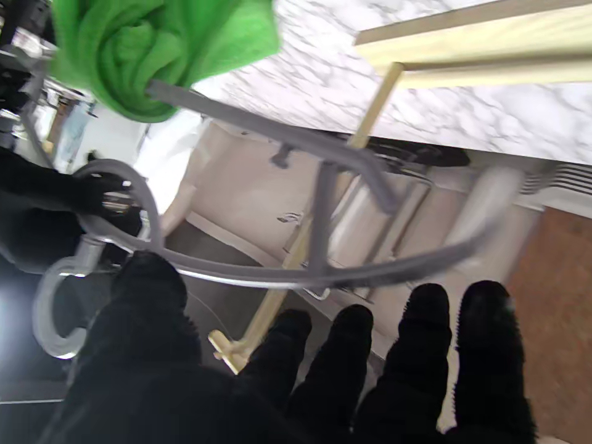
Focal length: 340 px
[request] What distance is the surface at [333, 115] from the camera at? I need it in millimetres.
[reply] 626
[request] What distance is the surface at [411, 248] from the camera at? I need it in millimetres.
[reply] 537
[request] What distance is the surface at [532, 346] from the camera at? I need it in millimetres.
[reply] 393
[request] What distance is the surface at [541, 219] from the camera at? I need it in millimetres.
[reply] 433
[request] What distance is the surface at [456, 68] from the camera at? I need it in millimetres.
[reply] 301
[request] What distance is the surface at [553, 316] from the camera at? I need it in millimetres.
[reply] 390
[request] The surface at [567, 378] is how far from the camera? I need it in millimetres.
[reply] 362
[request] Measure the straight-line distance from the surface at [411, 248] to the surface at [532, 346]. I need it in millimetres.
[reply] 206
